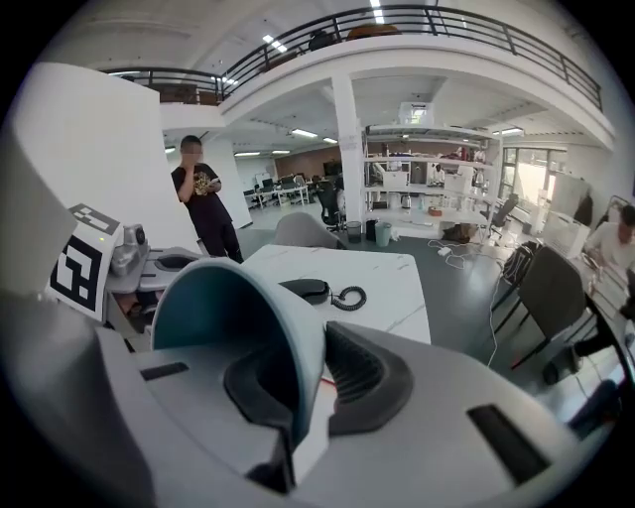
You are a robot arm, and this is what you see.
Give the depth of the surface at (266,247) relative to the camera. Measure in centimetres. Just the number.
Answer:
73.1
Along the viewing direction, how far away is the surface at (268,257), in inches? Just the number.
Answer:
25.3
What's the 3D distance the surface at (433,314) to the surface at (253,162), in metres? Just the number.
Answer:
7.028
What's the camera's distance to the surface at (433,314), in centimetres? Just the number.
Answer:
100.7
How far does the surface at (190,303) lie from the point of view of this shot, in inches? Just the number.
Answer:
3.0
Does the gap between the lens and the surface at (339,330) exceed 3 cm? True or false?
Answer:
True
